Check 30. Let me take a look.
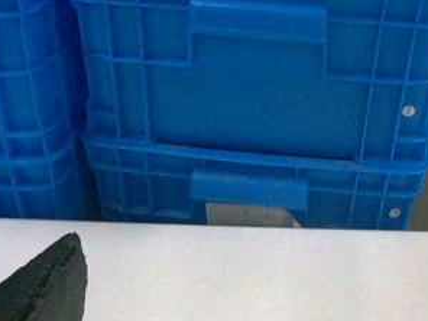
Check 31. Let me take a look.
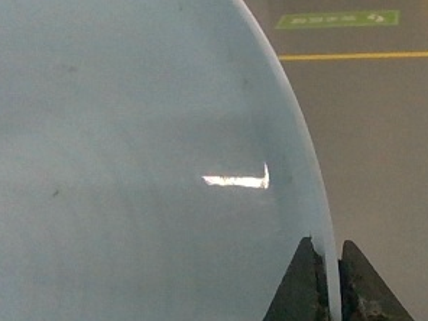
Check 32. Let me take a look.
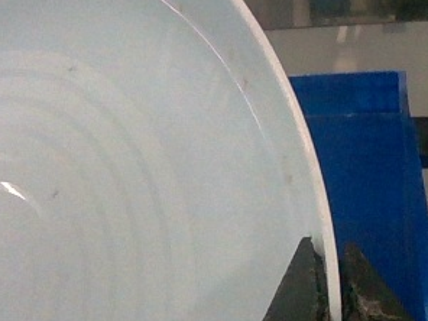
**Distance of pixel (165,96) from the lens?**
4.8 inches

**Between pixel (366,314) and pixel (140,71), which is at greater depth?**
Pixel (140,71)

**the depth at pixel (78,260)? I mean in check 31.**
5.2 inches

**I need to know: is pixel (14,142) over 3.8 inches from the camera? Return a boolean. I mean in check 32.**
True

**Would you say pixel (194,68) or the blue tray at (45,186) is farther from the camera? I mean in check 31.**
The blue tray at (45,186)

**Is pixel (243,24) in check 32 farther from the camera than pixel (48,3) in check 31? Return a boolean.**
False

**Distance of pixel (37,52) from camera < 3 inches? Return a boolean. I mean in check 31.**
False

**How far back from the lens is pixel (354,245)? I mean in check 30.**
19.0 inches

